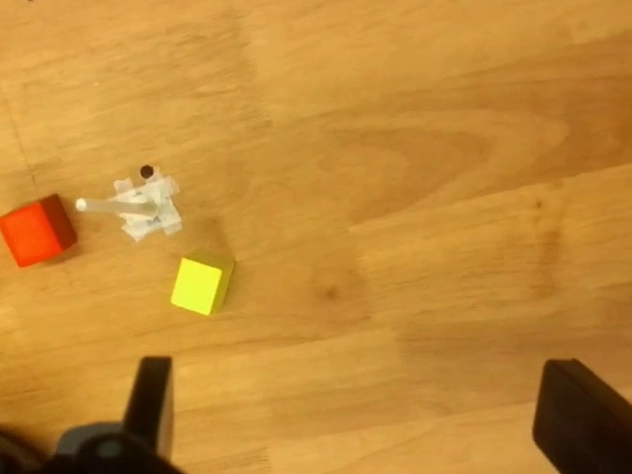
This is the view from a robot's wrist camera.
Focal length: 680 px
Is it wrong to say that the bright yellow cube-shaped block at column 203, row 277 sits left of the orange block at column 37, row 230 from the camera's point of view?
Yes
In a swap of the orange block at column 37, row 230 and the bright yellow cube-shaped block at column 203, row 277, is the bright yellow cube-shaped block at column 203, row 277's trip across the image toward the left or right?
Left
